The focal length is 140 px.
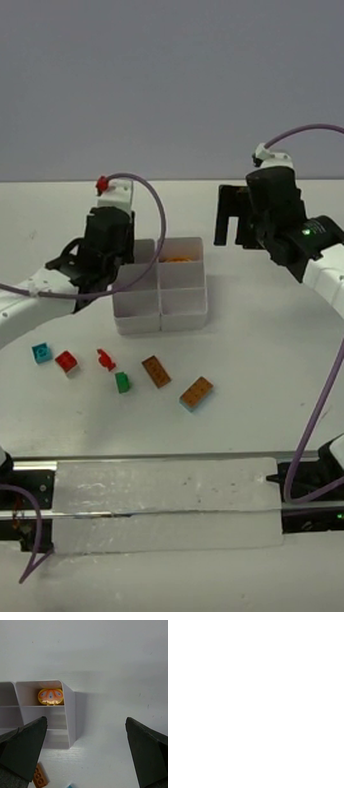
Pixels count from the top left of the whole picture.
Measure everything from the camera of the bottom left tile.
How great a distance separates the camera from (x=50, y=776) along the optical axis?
388 mm

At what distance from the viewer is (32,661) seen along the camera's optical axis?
416 millimetres

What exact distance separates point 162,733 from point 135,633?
0.911 feet

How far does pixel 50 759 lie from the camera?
39.1 centimetres

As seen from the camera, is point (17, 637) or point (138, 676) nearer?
point (138, 676)

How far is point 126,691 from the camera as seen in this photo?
1.192 feet

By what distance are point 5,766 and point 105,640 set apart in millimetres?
383

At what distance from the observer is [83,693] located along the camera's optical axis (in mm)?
384

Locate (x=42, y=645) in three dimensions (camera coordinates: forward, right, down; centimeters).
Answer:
(41.3, -12.4, -17.6)

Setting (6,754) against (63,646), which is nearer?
(6,754)

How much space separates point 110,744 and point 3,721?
0.28m

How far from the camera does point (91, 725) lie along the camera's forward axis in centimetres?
37.6

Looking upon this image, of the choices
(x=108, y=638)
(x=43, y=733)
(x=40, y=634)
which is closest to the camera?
(x=43, y=733)

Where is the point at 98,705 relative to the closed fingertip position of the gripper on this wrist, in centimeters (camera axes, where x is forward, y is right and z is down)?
(22.6, 3.7, -1.4)

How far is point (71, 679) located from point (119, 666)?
0.14 m

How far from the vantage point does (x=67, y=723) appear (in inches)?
11.34

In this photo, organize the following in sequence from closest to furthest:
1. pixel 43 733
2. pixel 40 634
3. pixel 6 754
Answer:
1. pixel 6 754
2. pixel 43 733
3. pixel 40 634

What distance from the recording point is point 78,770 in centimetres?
37.6

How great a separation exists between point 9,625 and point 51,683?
30.5 centimetres

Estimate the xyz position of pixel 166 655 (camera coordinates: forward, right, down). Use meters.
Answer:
(0.350, 0.217, -0.127)

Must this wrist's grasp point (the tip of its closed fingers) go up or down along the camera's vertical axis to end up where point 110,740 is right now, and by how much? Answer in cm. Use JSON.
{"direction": "down", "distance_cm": 8.1}

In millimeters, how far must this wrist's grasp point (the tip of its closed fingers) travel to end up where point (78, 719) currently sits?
235

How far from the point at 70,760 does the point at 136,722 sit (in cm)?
30.6

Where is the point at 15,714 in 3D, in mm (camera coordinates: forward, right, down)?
(413, -200, 30)

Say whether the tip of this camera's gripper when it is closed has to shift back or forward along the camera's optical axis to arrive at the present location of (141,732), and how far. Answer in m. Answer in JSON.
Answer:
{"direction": "back", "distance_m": 0.050}

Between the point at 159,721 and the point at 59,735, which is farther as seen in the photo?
the point at 59,735

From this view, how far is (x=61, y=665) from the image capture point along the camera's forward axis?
0.40m
